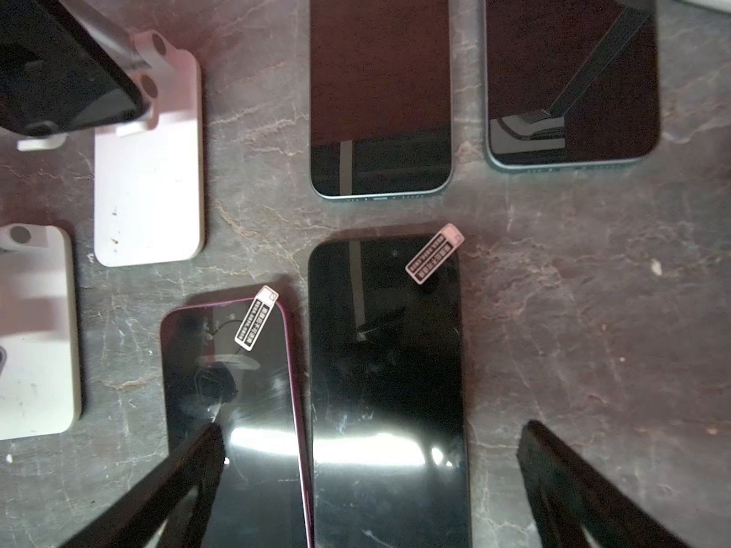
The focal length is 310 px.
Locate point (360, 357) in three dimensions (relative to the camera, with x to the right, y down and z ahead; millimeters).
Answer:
(-2, 37, 146)

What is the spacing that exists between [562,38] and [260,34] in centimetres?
15.4

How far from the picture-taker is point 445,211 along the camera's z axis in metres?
0.15

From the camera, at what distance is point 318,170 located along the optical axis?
154 millimetres

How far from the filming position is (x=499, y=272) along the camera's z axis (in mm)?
144

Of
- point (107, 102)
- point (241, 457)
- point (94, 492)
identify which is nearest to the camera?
point (107, 102)

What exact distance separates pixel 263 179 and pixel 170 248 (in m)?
0.06

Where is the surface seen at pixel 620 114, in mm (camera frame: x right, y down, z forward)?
(110, -64, 130)

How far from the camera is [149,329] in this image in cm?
17.5

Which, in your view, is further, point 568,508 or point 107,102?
point 107,102

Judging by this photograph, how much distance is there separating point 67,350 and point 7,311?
0.05 metres

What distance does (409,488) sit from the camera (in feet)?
0.46

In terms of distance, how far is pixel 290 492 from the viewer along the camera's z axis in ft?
0.49

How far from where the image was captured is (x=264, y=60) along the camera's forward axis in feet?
0.56

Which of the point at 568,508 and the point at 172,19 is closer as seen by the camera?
the point at 568,508

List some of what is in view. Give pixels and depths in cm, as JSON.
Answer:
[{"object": "flat black phone", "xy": [385, 379], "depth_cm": 14.3}, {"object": "purple-edged phone", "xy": [238, 403], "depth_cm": 15.5}]

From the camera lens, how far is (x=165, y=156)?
0.17 m

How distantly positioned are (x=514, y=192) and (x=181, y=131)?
0.577ft
